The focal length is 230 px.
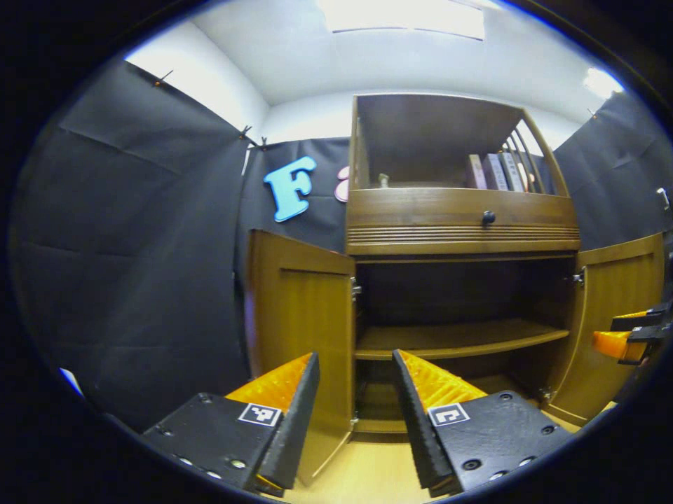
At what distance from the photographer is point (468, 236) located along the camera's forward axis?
33.9cm

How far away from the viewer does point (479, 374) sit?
0.54 metres

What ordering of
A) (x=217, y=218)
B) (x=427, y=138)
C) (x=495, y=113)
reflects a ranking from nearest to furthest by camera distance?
(x=495, y=113) < (x=427, y=138) < (x=217, y=218)

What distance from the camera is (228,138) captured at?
0.81m

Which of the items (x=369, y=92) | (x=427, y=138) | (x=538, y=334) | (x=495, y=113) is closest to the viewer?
(x=538, y=334)

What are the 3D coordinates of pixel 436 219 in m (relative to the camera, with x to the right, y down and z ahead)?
(0.173, -0.065, 0.358)

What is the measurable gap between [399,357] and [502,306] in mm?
656

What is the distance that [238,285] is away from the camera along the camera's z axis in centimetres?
85.3

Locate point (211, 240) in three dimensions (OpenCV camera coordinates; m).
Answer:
(-0.479, -0.050, 0.760)

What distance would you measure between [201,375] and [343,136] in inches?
53.98

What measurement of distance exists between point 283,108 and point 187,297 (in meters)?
1.73

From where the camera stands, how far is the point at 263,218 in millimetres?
913

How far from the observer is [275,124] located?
1.41 metres

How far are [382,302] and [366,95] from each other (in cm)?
72.2

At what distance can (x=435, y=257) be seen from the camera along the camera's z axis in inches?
13.94

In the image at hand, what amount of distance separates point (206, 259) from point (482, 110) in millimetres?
1116

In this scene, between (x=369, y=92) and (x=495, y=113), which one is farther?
(x=369, y=92)

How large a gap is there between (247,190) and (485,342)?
3.510 ft

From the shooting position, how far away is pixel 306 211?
899 millimetres

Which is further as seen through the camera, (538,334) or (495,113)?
(495,113)

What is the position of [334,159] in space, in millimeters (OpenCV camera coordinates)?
(-18, -495, 974)

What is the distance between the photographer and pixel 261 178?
97.1cm

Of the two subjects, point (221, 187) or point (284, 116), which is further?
point (284, 116)
